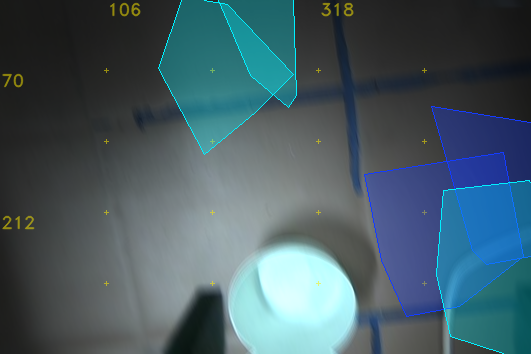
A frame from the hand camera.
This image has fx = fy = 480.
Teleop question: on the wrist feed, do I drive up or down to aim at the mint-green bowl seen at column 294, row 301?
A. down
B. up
A
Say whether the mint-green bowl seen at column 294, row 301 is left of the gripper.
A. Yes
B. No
A
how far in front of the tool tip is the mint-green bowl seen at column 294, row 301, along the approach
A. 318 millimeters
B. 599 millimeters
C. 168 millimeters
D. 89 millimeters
A
